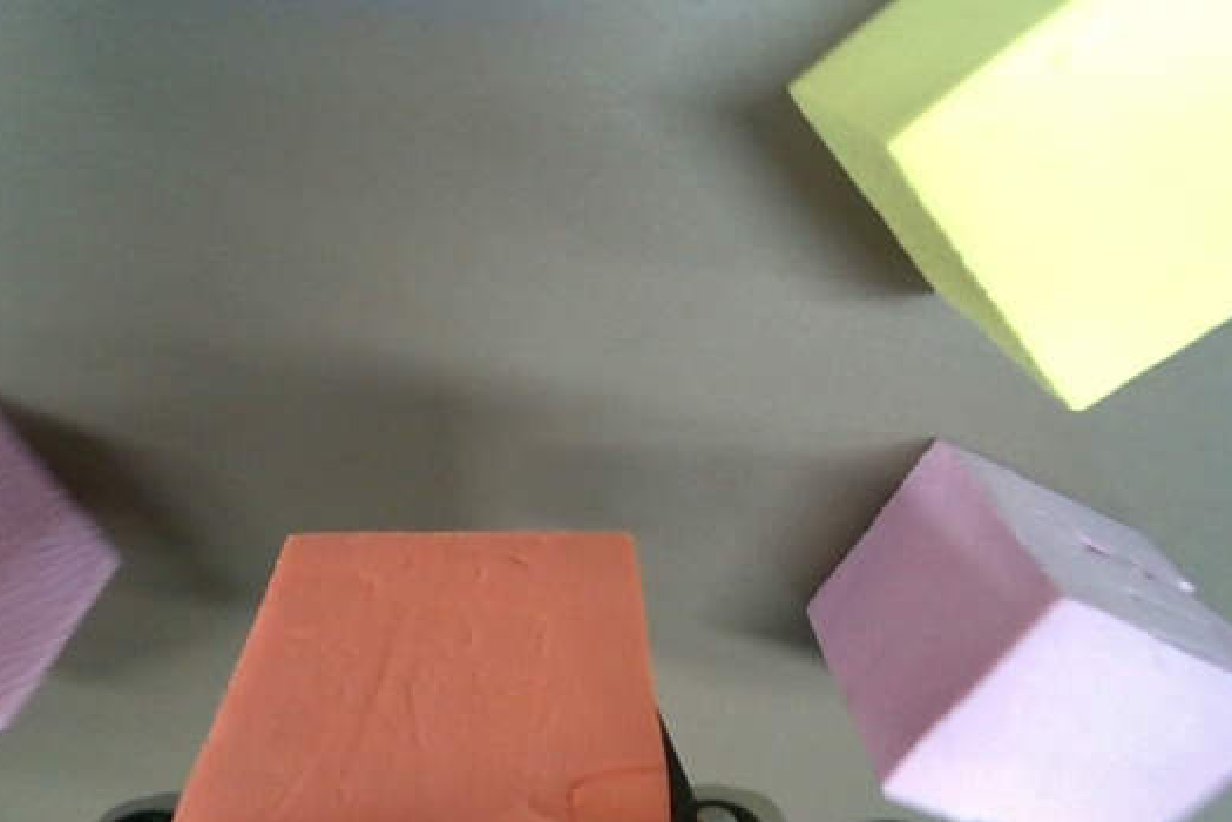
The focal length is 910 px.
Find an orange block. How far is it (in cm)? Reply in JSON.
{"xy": [428, 776], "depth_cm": 10.8}
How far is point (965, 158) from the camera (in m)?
0.127
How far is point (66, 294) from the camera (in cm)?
20.3
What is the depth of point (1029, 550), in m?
0.172
